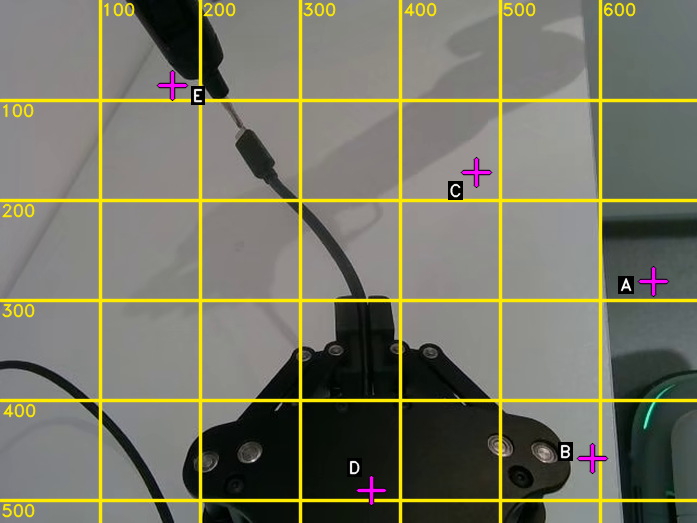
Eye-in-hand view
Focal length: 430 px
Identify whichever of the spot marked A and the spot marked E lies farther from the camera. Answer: The spot marked A.
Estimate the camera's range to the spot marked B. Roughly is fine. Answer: 21cm.
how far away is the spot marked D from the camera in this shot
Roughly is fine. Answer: About 10cm from the camera.
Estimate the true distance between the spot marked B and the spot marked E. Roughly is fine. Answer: Roughly 61cm.
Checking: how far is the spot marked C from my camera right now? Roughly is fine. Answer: I'd say 32cm.
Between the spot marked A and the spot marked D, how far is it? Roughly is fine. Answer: 125cm
